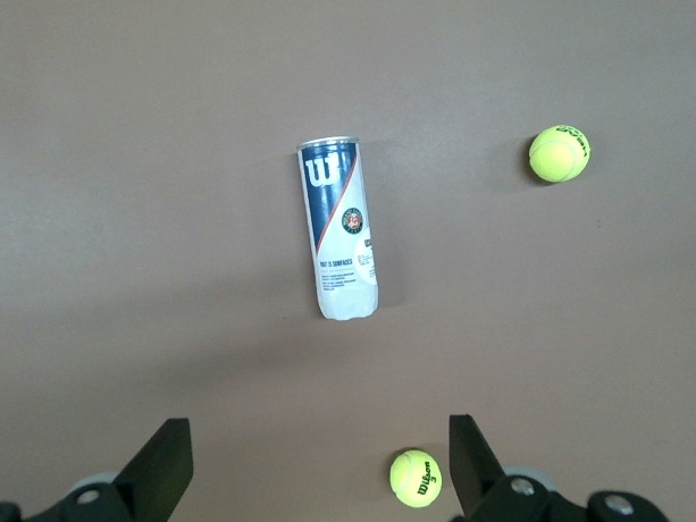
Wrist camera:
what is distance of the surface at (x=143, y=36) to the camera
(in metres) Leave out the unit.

0.536

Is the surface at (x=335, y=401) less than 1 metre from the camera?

Yes.

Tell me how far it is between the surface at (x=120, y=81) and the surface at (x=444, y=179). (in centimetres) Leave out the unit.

42.4

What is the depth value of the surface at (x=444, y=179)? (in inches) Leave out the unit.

22.3

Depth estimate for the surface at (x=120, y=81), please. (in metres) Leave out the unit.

0.544

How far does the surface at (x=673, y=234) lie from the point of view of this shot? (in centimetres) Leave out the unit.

57.6

